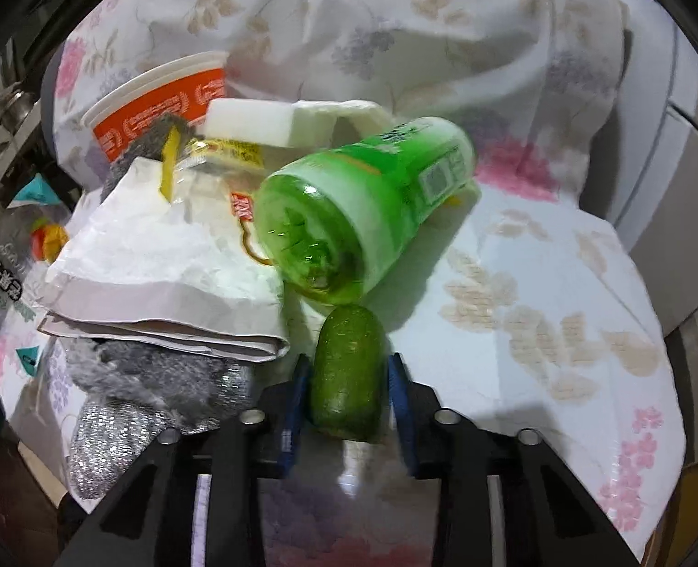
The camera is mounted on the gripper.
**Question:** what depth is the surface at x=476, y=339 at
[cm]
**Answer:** 13.0cm

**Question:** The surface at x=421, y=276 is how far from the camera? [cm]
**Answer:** 16.0cm

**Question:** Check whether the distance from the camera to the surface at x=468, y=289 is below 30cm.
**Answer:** yes

